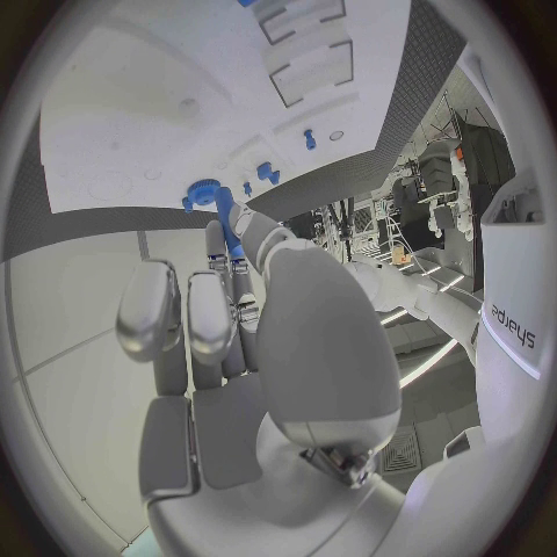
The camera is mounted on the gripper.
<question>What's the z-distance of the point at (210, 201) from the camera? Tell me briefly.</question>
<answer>Looks like 0.255 metres.</answer>
